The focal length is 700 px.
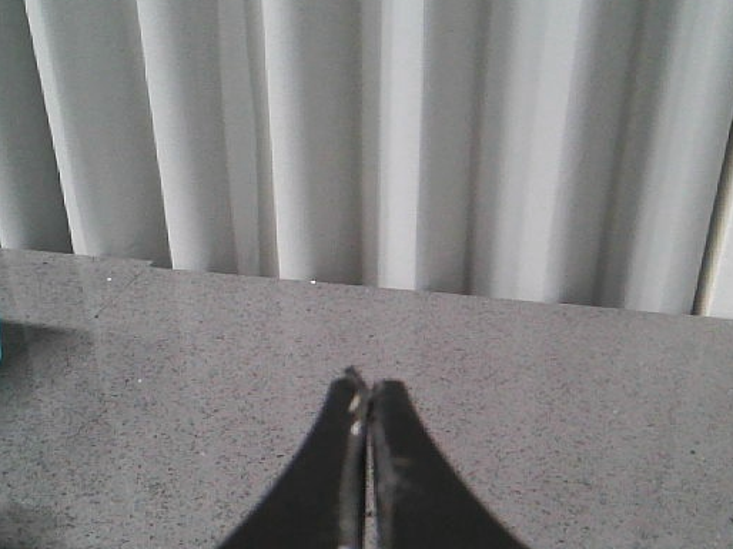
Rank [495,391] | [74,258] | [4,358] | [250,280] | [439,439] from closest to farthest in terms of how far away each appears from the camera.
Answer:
[439,439]
[495,391]
[4,358]
[250,280]
[74,258]

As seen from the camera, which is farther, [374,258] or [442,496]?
[374,258]

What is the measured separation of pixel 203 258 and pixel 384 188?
0.221 meters

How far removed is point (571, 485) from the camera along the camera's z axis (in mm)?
481

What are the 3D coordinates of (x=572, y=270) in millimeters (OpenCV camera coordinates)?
(205, -4, 696)

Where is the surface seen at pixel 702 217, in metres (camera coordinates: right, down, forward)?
(0.306, -0.052, 0.639)

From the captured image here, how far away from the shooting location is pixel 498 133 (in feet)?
2.182

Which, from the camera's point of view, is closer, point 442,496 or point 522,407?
point 442,496

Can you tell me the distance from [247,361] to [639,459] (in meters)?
0.319

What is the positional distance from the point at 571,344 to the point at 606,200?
0.150 meters

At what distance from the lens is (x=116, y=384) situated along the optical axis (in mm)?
583

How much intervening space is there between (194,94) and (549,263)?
0.387 meters

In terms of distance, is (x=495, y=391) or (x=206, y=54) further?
(x=206, y=54)

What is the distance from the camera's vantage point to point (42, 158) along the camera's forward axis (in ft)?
2.558

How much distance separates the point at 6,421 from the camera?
0.544 metres

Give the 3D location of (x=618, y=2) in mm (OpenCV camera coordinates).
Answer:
(211, -228, 578)

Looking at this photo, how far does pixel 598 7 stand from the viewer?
1.883 ft

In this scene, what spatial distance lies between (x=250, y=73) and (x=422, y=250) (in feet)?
0.805

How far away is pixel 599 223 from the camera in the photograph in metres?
0.683

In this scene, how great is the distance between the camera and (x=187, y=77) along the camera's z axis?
67.1cm

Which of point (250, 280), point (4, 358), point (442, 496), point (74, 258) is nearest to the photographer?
point (442, 496)

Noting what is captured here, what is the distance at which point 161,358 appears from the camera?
0.616m

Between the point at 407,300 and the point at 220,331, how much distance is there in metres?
0.185
